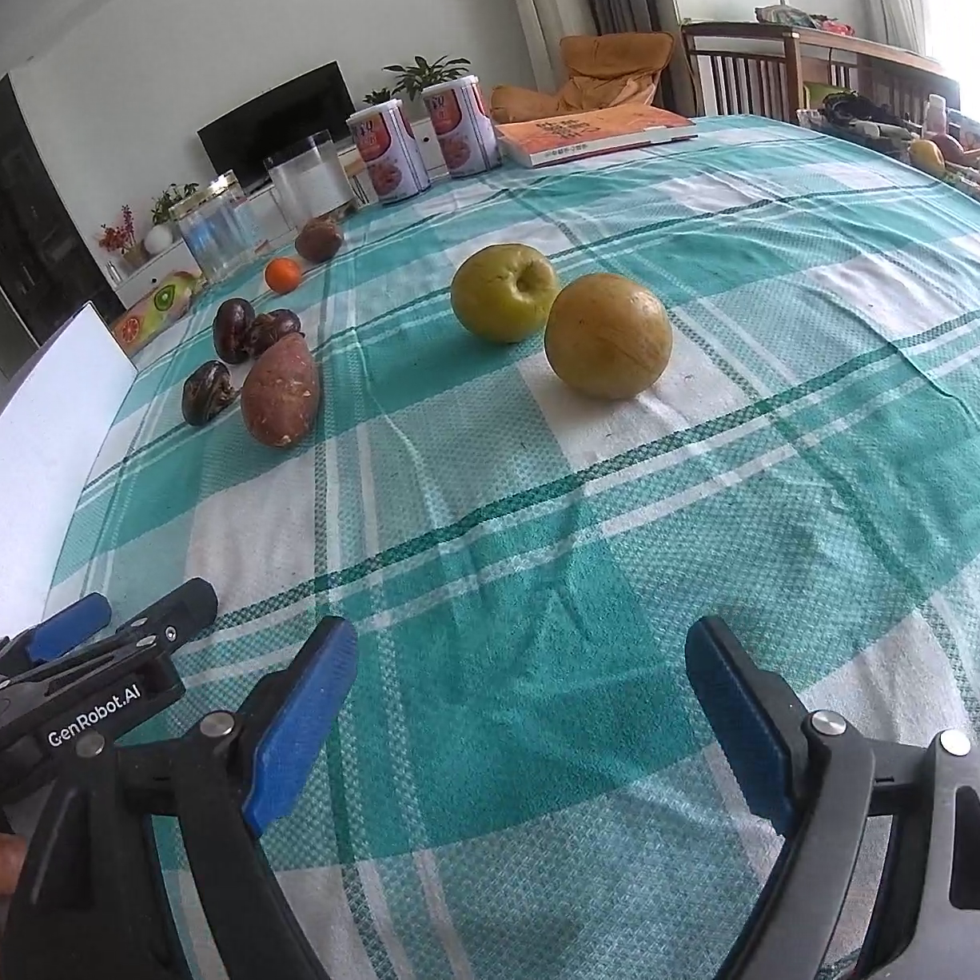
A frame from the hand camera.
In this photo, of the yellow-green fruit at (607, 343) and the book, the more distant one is the book.
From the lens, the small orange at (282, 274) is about 358 mm away.
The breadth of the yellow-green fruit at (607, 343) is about 46 mm.
